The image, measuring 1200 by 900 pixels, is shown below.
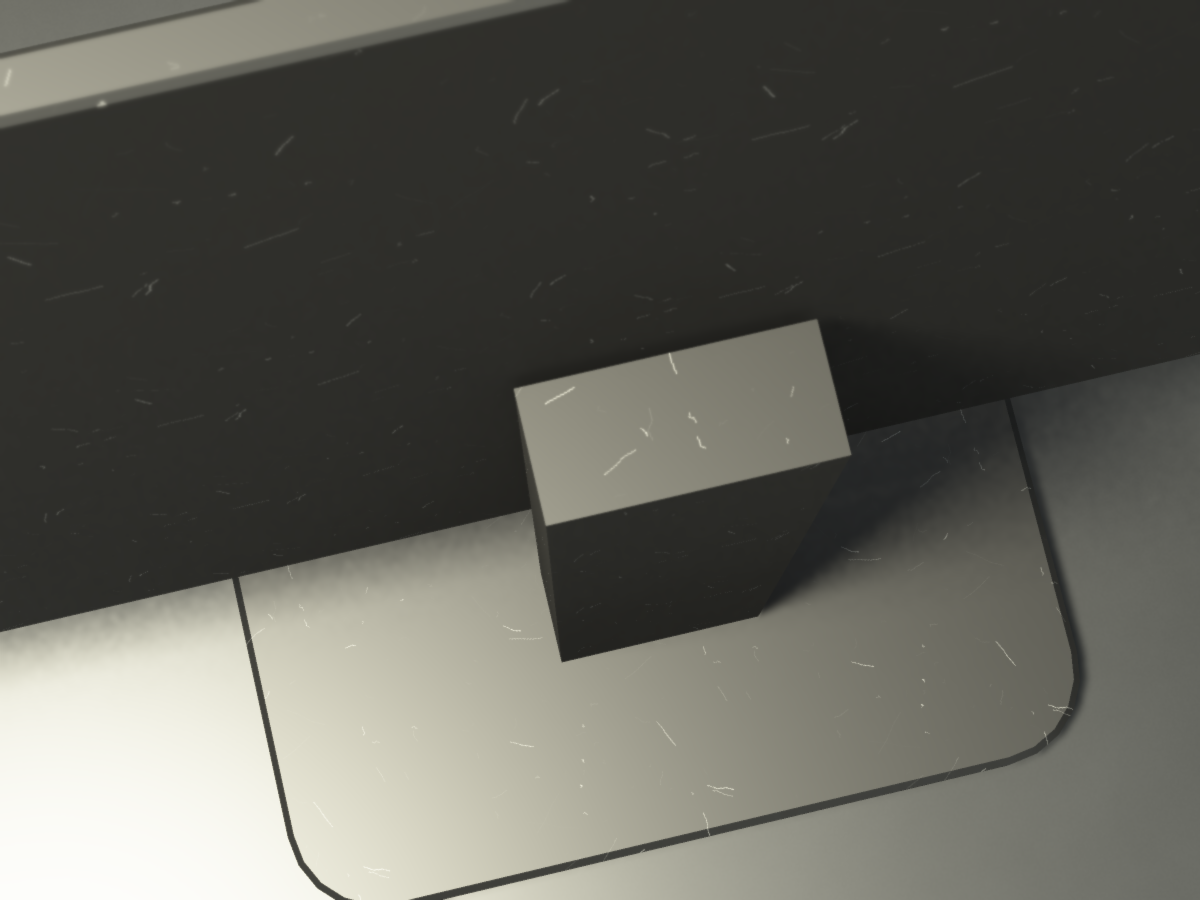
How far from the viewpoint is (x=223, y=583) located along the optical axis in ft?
2.491

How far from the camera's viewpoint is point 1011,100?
37.4 centimetres

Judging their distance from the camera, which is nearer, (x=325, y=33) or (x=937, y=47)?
(x=325, y=33)

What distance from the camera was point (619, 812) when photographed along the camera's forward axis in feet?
2.426

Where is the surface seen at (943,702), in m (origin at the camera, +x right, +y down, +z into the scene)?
(0.093, 0.068, 0.745)

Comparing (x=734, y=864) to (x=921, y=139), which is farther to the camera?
(x=734, y=864)

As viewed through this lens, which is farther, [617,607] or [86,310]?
[617,607]

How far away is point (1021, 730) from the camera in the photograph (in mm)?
743

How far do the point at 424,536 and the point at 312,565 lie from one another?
3.2cm

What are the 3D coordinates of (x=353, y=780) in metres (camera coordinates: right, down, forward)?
(-0.066, 0.089, 0.741)

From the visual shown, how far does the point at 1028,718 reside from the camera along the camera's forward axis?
744mm

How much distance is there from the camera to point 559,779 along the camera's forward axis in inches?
29.16

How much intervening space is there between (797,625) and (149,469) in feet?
0.975

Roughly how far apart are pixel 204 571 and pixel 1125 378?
285 millimetres

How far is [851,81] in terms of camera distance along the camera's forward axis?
346mm

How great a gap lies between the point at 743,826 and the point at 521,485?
0.177m

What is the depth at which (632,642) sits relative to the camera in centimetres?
73.7
